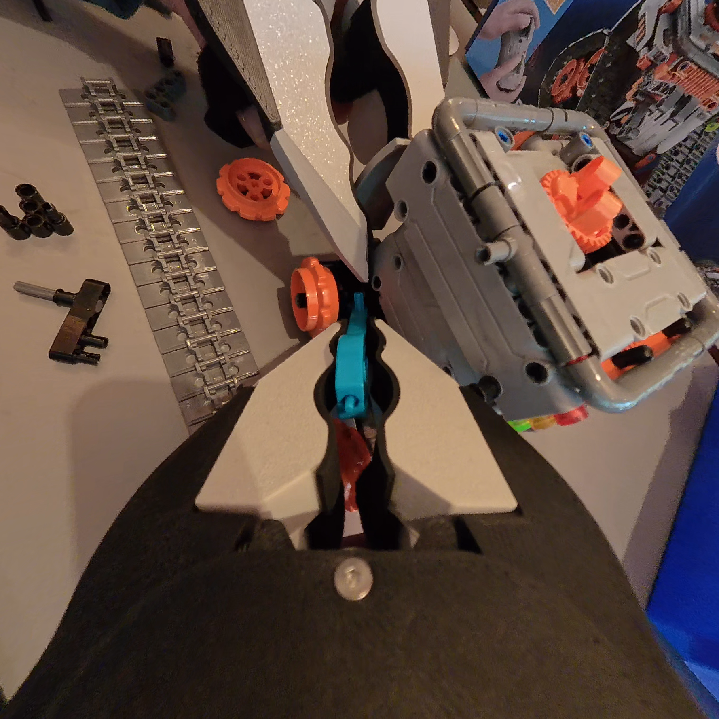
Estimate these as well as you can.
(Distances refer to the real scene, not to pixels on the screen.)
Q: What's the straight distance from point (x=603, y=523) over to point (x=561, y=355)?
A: 20.4 cm.
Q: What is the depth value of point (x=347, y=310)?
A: 16.0 cm.
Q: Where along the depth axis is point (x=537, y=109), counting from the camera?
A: 10.9 cm.
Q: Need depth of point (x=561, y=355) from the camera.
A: 7.9 cm.
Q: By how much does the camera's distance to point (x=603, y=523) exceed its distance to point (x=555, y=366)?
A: 13.2 cm.
